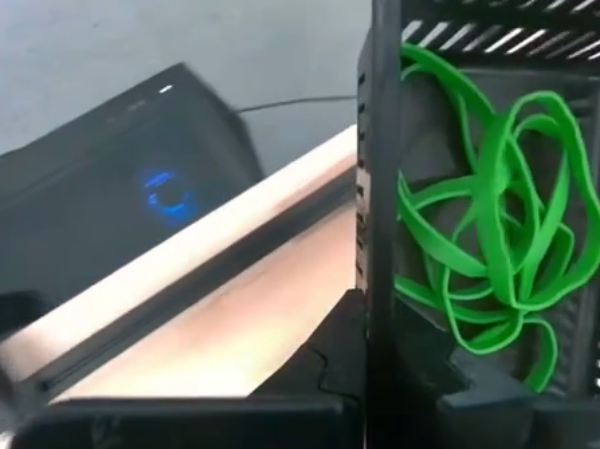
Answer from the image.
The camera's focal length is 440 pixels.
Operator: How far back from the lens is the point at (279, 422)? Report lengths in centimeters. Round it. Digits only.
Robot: 3
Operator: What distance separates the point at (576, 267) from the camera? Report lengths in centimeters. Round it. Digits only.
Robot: 16
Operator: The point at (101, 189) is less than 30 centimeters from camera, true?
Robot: No
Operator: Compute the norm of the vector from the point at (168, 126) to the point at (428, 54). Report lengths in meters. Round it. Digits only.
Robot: 0.56
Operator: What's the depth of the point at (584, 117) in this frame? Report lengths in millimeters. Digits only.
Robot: 179
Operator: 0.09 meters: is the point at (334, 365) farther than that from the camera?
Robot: No
